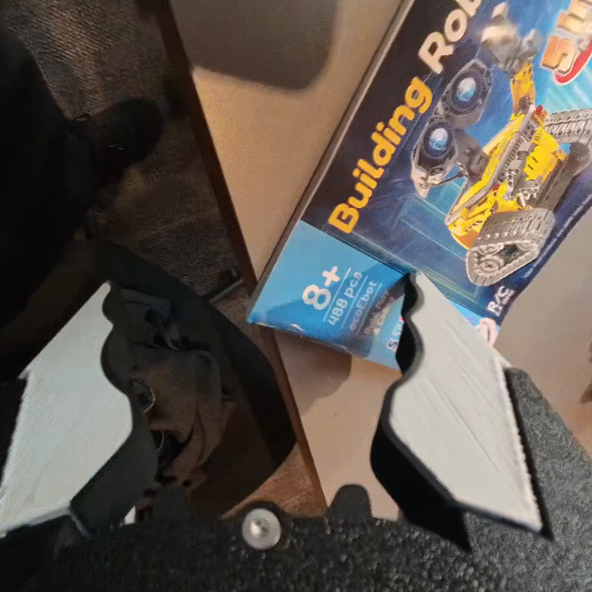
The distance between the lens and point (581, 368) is 25 cm.
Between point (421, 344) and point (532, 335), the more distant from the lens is point (532, 335).
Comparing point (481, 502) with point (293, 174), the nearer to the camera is point (481, 502).
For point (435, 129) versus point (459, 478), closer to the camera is point (459, 478).
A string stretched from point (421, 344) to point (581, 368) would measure 22 cm.
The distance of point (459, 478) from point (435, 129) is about 11 cm.
